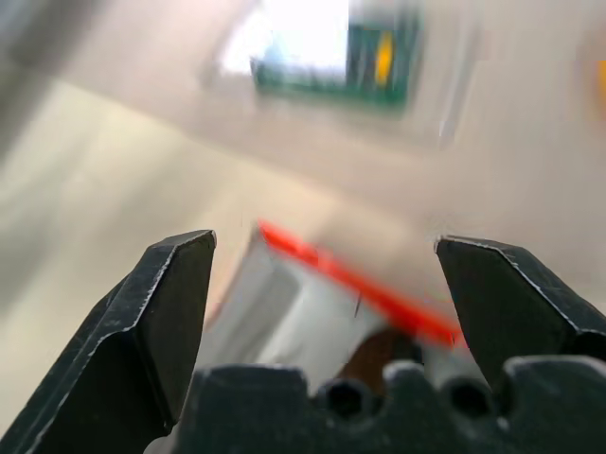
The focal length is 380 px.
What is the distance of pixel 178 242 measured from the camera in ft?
0.265

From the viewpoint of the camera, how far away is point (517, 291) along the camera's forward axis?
0.069 metres

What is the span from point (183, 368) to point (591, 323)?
71 millimetres

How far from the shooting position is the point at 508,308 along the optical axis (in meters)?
0.071

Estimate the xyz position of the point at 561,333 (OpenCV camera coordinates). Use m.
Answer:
(0.043, 0.018, 0.060)

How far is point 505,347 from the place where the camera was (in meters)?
0.073

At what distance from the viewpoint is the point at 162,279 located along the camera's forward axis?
0.066 metres

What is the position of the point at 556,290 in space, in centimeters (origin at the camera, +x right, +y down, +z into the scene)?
(4.5, 1.2, 6.4)

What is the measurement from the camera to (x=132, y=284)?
0.213 ft

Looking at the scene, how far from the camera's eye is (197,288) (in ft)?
0.282

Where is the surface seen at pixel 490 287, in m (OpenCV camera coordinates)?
(0.040, 0.013, 0.077)

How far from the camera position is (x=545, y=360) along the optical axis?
0.051m

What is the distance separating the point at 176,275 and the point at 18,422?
0.031m

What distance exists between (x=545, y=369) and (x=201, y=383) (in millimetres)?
47

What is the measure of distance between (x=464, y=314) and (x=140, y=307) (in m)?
0.072

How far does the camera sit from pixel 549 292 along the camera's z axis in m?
0.064
